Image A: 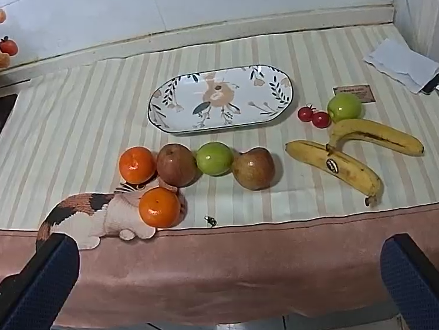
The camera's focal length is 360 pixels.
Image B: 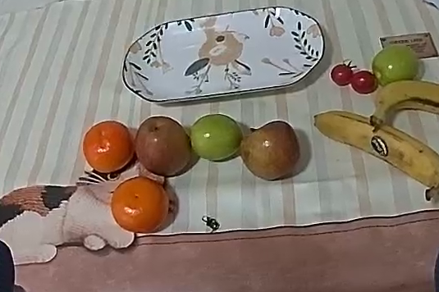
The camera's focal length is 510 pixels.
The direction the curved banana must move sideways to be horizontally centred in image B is left.
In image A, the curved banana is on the right.
